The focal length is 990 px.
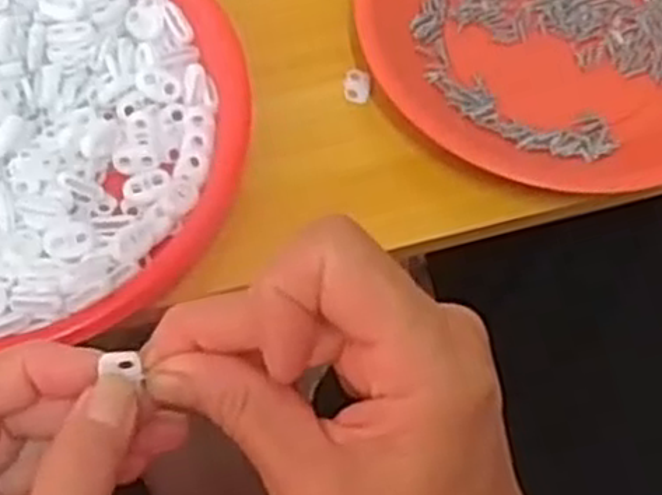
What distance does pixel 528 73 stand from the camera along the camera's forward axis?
0.489 m

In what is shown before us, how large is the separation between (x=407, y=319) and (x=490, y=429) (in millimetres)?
38

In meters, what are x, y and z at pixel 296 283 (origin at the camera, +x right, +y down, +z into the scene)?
(-0.009, 0.009, 0.250)

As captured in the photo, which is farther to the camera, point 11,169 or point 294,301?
point 11,169

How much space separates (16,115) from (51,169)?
0.032 meters

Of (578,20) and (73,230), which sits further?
(578,20)

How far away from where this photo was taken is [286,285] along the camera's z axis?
0.251m

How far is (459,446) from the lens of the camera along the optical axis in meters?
0.251

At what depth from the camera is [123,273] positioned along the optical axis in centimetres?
41.0

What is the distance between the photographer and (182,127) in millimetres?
451

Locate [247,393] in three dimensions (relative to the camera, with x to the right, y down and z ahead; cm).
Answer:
(-2.3, 3.9, 27.0)

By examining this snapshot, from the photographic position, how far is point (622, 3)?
50.4cm

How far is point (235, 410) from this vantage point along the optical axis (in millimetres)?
270

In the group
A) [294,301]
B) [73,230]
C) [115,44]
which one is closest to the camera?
[294,301]

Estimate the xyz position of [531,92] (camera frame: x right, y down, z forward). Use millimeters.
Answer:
(96, -75, 484)

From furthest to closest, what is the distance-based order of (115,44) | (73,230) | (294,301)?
(115,44), (73,230), (294,301)

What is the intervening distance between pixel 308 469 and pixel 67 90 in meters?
0.259

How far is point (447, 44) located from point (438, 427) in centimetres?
28.6

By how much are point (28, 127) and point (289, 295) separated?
9.24 inches

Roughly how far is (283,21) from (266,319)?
33.3cm

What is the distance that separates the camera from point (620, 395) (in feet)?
1.621

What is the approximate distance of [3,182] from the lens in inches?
16.69

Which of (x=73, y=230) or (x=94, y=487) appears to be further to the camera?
(x=73, y=230)
